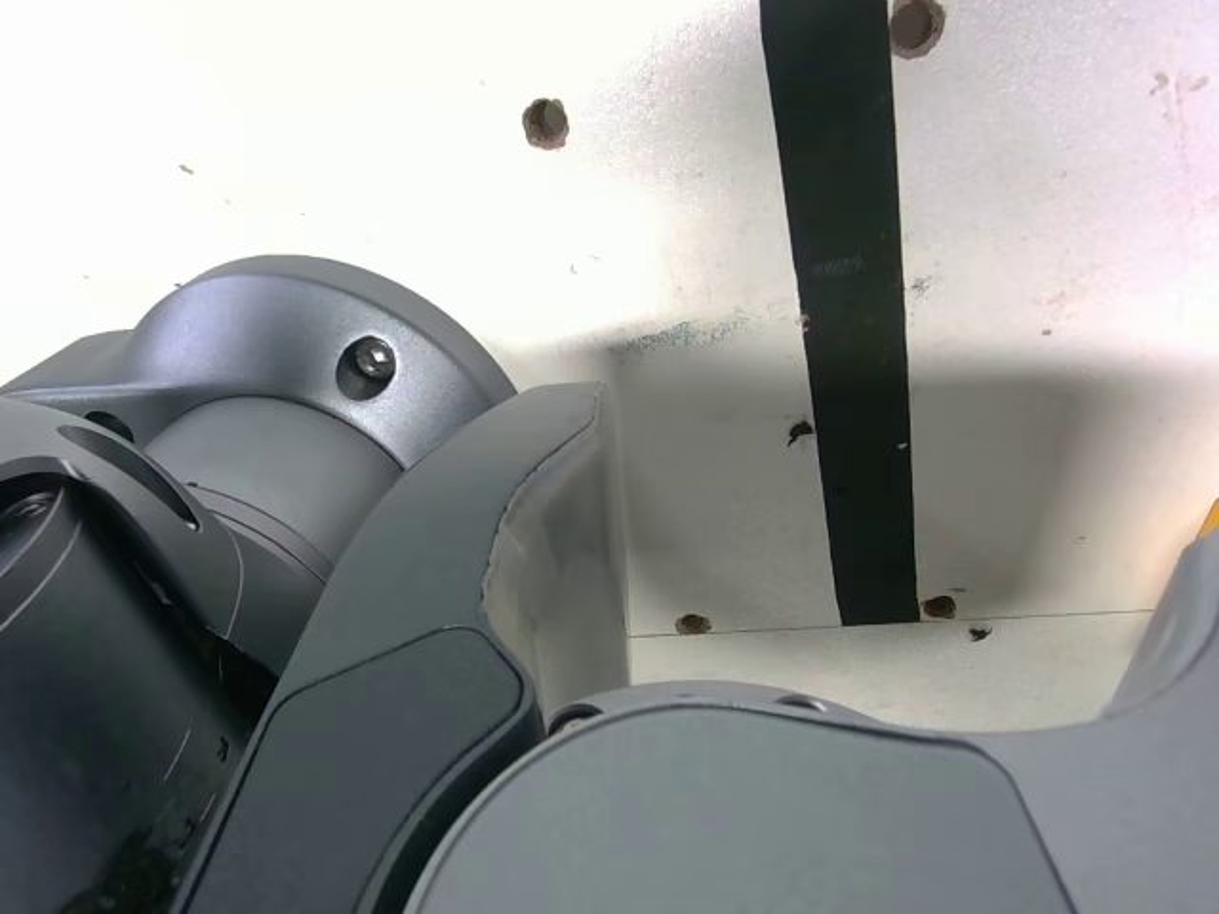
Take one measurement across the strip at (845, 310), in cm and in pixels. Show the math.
Actual size ≈ 2.0 cm
Opposite edges: (801, 314), (904, 306)
Apparent size = √((904 - 801)² + (314 - 306)²) = 103 px
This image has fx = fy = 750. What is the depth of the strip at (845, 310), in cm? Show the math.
Distance = focal length · actual size / apparent size = 750 · 2.0 / 103 = 14.6 cm
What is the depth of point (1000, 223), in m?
0.135
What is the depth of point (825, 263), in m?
0.144
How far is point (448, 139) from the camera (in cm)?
14.1
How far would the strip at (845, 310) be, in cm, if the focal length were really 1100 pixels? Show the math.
Distance = focal length · actual size / apparent size = 1100 · 2.0 / 103 = 21.4 cm
